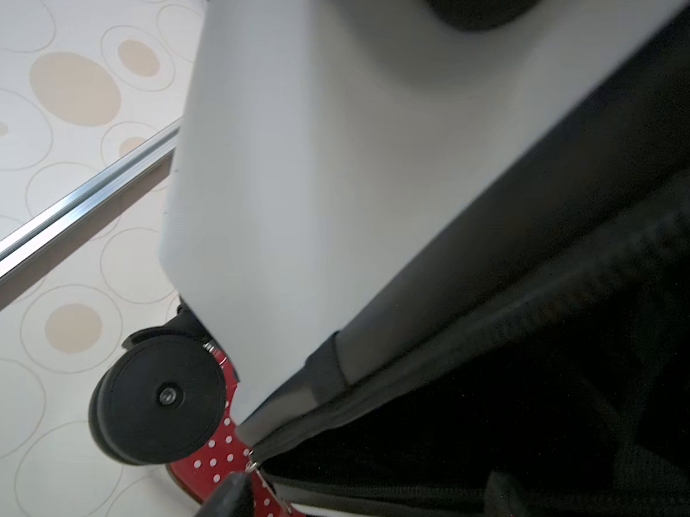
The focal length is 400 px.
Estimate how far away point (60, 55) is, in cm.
56.8
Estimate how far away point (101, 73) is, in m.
0.599
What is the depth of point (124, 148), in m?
0.596
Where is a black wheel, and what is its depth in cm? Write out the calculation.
Position in the image: (157, 403)
Endpoints: (116, 362), (201, 446)
Size in pixels = sqrt((201 - 116)^2 + (446 - 362)^2) = 120 px
Physical size ≈ 5.8 cm
Depth = focal length * physical size / size in pixels = 400 * 5.8 / 120 = 19.3 cm
